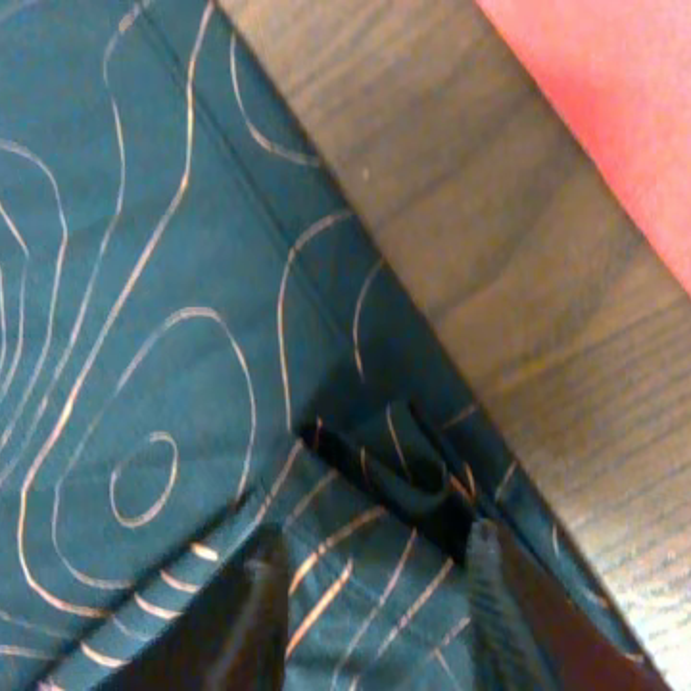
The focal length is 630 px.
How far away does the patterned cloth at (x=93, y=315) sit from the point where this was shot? 16.5 centimetres
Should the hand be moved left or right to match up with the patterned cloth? left
